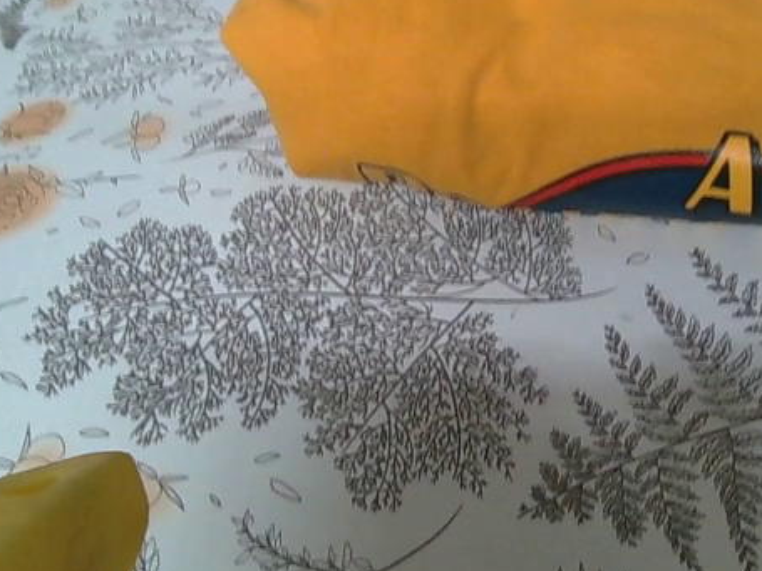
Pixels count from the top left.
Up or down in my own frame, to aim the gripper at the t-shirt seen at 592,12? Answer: Shift up.
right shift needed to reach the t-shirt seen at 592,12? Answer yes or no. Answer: Yes.
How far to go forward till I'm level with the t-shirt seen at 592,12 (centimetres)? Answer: Around 11.7 cm to go.
